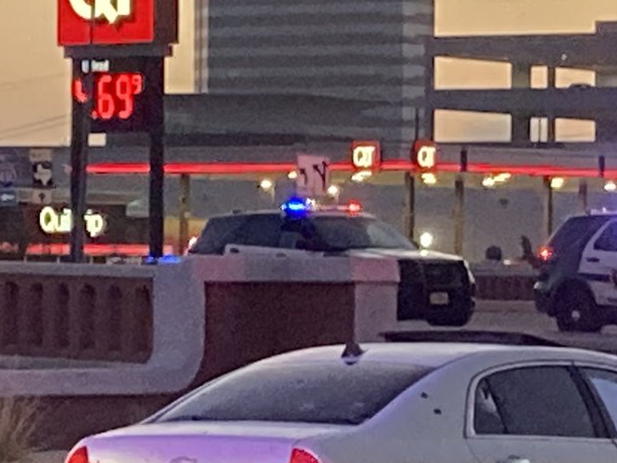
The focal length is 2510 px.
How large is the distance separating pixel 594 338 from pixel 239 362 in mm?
9568

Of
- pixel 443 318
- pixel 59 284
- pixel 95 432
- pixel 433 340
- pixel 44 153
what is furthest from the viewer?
pixel 44 153

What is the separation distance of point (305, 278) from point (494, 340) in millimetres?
13352

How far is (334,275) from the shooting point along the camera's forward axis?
26.3m

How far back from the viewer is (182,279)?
25.5 m

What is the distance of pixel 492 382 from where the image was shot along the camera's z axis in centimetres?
1131

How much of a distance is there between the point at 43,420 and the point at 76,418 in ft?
1.72

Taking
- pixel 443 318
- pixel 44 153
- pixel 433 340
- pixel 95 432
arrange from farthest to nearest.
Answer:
pixel 44 153
pixel 443 318
pixel 95 432
pixel 433 340

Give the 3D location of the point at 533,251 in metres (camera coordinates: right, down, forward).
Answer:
(6.48, 0.57, 72.11)

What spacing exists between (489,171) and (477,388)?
68.4m

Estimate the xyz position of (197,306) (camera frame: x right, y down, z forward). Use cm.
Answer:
(-113, 76, 2544)

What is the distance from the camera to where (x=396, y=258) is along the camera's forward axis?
34171 millimetres

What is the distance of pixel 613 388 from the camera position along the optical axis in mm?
11853

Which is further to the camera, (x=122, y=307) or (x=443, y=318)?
(x=443, y=318)

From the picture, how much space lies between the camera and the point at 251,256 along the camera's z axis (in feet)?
87.3

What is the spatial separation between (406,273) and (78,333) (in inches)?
319

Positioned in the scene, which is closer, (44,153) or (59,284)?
(59,284)

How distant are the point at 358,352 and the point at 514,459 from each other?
101 cm

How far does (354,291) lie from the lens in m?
26.5

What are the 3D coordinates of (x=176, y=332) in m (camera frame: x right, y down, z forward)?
(-1.33, 1.02, 25.19)

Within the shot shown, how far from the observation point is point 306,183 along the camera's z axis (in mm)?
43335

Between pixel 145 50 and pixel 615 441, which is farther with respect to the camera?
pixel 145 50

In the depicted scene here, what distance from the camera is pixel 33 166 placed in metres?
59.6
